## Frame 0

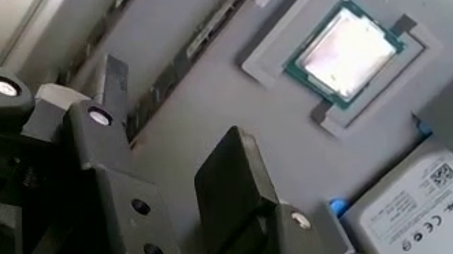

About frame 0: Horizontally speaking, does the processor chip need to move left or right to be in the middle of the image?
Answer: left
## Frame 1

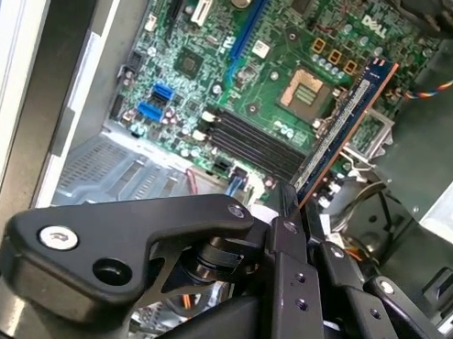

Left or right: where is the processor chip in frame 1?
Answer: right
